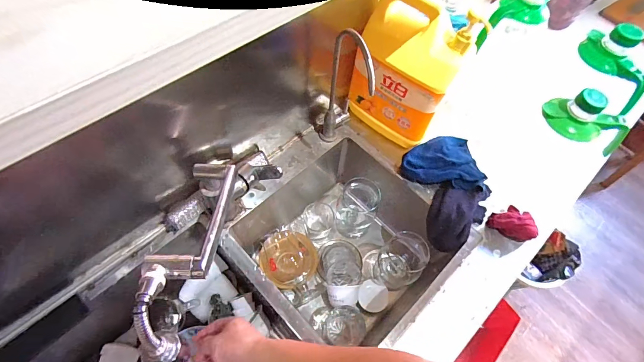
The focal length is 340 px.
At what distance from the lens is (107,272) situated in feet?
1.917

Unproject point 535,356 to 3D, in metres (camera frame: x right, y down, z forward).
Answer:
(0.869, 0.712, 1.369)

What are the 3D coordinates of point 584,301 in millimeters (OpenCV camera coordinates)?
(1202, 553, 1542)

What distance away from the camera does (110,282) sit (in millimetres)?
585

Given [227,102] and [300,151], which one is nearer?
[300,151]

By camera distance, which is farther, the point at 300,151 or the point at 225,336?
the point at 300,151

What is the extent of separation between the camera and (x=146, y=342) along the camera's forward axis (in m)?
0.355

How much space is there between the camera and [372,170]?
33.82 inches

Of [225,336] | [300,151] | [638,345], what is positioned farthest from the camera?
[638,345]

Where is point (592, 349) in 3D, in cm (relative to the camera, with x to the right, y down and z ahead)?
(114.1, 71.1, 141.9)

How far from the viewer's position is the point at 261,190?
685 mm

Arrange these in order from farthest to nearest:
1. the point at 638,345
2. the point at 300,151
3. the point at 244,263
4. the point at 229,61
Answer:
the point at 638,345 > the point at 229,61 > the point at 300,151 > the point at 244,263

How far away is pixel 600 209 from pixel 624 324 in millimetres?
629

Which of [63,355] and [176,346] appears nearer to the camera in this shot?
[176,346]

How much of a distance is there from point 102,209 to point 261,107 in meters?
0.457

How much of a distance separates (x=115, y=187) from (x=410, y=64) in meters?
0.730

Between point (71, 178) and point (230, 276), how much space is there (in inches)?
15.97

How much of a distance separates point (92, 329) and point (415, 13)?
0.840m

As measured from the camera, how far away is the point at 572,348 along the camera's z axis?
1.406m

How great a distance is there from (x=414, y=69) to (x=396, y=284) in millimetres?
464

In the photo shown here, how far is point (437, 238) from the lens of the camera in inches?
26.61

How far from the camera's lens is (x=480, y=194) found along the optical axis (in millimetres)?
686

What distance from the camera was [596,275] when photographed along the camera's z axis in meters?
1.592
